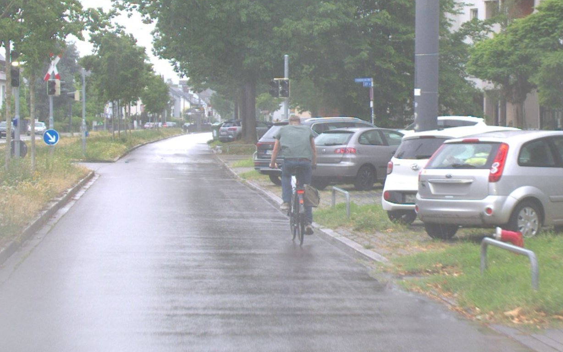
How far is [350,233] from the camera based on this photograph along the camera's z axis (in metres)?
21.8

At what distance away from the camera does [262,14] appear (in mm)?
77151

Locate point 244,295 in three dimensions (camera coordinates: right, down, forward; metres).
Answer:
(-0.33, 1.05, 14.02)

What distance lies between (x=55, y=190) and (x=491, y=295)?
581 inches

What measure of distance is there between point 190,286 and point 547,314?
3645 mm

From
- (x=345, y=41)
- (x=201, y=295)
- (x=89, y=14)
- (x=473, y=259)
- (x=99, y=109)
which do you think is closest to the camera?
(x=201, y=295)

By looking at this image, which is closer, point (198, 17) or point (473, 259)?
point (473, 259)

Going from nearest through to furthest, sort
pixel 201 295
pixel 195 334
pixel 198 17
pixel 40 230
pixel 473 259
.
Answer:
pixel 195 334 → pixel 201 295 → pixel 473 259 → pixel 40 230 → pixel 198 17

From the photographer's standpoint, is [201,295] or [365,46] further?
[365,46]

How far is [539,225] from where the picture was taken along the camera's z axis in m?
20.0

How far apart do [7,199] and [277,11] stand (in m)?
52.7

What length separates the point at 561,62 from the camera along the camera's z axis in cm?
4286

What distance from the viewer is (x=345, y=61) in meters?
77.2

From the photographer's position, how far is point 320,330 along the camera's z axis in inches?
791

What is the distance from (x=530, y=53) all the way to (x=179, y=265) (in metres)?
33.8

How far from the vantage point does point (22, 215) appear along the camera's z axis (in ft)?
68.6

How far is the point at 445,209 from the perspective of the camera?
20421 millimetres

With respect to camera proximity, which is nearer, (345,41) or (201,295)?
(201,295)

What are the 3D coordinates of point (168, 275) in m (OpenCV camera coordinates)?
(-1.12, 0.98, 15.54)

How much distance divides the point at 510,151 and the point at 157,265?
18.6 feet

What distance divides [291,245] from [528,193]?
3.07 m

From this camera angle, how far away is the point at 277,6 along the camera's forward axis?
73961mm

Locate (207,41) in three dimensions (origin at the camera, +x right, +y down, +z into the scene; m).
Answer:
(-3.56, -6.47, 75.89)
